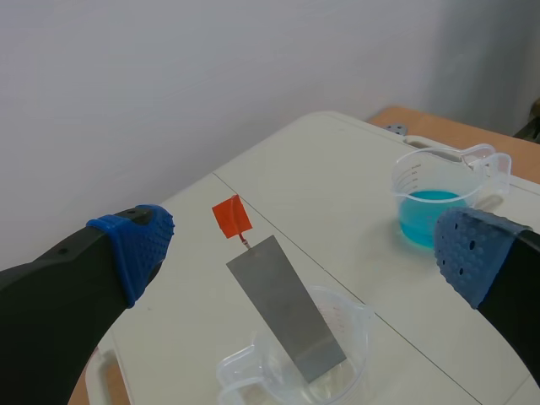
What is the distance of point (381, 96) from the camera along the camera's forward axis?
0.990 m

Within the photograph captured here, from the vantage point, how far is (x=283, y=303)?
28.0 centimetres

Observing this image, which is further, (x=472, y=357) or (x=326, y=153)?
(x=326, y=153)

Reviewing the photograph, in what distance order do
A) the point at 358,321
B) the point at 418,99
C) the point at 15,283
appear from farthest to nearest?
the point at 418,99
the point at 358,321
the point at 15,283

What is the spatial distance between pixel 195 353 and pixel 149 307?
103 millimetres

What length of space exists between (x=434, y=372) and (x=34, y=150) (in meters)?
0.668

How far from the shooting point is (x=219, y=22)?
642 millimetres

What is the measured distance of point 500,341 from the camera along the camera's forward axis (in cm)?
29.7

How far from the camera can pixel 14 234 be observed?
0.605m

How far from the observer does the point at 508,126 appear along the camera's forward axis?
1604mm

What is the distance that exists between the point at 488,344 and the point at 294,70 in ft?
2.234

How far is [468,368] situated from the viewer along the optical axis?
28.9 centimetres

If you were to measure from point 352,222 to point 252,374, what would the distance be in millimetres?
256

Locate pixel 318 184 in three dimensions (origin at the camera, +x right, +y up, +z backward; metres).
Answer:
(0.073, 0.039, -0.527)

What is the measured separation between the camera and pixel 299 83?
811 millimetres

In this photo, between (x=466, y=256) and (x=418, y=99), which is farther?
(x=418, y=99)

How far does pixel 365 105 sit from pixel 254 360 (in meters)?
0.874

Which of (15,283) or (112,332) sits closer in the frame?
(15,283)

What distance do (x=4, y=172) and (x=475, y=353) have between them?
0.715m

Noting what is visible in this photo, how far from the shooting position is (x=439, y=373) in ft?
0.957

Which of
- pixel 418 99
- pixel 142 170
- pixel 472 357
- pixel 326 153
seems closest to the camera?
pixel 472 357

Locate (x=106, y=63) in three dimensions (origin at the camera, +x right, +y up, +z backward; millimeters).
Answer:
(-289, 254, -572)

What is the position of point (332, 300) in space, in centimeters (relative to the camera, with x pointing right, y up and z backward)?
(6.8, -10.3, -37.2)
